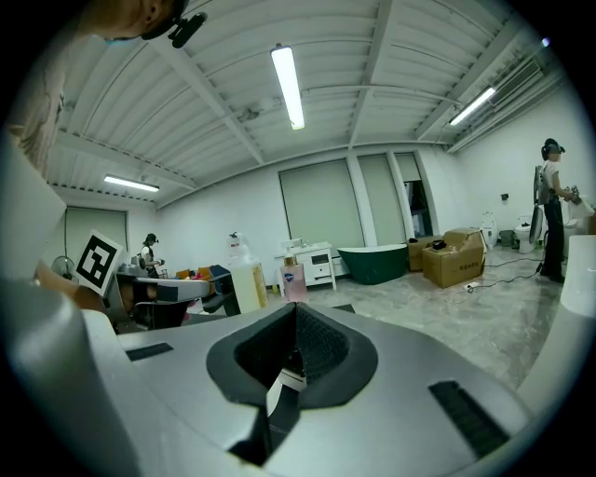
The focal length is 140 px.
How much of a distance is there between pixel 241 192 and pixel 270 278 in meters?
2.071

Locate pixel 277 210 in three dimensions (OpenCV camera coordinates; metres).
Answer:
(-0.414, -0.567, 2.992)

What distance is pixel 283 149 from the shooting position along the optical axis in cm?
274.5

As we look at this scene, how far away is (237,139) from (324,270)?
2.777 meters

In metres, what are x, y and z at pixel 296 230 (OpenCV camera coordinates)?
(-0.012, -0.124, 3.032)

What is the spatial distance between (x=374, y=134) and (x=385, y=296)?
3202 mm

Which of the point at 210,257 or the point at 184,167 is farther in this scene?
the point at 210,257

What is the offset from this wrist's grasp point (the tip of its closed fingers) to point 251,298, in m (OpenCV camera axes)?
(-0.126, 0.130, 0.278)

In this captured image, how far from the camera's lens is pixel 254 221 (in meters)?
3.044

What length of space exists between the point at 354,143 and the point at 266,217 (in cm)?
247.0

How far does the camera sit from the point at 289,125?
6.774 ft

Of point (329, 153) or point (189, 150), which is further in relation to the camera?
point (329, 153)

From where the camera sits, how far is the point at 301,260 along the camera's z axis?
238.6 cm

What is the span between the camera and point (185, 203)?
3.257 metres

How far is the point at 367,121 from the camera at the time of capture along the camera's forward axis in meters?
2.082

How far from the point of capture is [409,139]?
7.732ft

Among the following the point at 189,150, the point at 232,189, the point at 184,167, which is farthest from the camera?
the point at 232,189

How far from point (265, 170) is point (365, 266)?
2.881 m

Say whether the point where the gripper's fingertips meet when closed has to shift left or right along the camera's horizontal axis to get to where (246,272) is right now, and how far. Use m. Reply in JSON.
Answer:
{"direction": "left", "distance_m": 0.140}

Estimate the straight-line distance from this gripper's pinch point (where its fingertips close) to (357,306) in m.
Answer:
1.905

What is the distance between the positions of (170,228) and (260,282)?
4599mm

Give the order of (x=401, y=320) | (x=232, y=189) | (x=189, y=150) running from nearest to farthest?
(x=401, y=320)
(x=189, y=150)
(x=232, y=189)

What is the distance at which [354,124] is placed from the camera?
79.99 inches

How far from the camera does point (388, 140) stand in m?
2.431

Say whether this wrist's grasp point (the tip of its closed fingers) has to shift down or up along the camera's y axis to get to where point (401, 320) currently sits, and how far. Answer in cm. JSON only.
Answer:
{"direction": "down", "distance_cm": 79.5}

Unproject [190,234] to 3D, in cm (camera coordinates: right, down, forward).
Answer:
(-282.8, -5.3, 321.6)

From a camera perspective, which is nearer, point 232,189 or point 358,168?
point 358,168
